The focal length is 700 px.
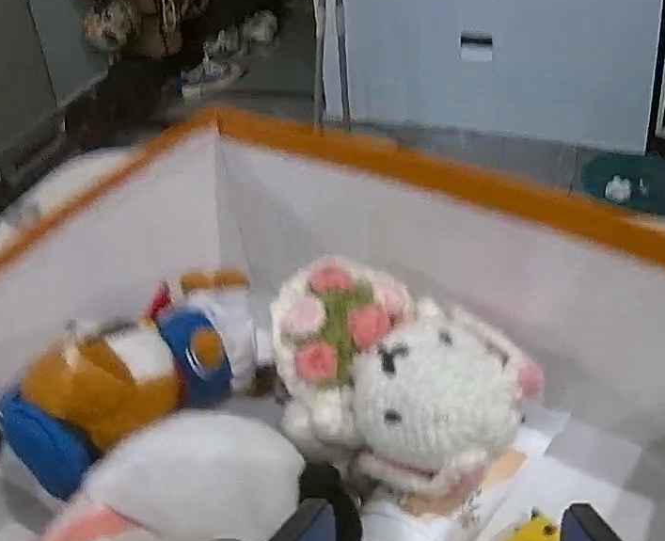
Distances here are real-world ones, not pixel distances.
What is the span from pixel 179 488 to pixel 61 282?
0.387 feet

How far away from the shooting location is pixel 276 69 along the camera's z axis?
267.7 cm

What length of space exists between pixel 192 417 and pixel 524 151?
1.745 m

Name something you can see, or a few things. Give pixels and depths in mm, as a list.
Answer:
- orange box (556, 206): 243 mm
- flower crown (346, 323): 269 mm
- cream tube (423, 534): 235 mm

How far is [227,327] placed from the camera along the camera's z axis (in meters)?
0.308

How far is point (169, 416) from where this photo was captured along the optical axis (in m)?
0.275

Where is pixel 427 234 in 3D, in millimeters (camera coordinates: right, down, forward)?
(39, -15, 289)

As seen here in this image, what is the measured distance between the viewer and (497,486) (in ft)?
0.844

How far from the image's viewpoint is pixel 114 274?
318 millimetres

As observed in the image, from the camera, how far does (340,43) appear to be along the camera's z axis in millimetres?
1796

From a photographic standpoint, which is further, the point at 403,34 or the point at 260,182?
the point at 403,34

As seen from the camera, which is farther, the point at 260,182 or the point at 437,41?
the point at 437,41

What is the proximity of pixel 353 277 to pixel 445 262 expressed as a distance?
0.039 meters

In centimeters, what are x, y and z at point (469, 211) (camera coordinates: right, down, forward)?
(5.3, -2.3, 26.9)

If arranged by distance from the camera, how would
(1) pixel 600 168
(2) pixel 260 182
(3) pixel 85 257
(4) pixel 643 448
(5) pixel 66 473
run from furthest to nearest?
(1) pixel 600 168
(2) pixel 260 182
(3) pixel 85 257
(4) pixel 643 448
(5) pixel 66 473

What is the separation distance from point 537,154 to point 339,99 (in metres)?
0.561

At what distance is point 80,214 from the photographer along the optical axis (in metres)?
0.297

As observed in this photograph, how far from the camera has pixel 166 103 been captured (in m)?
2.540
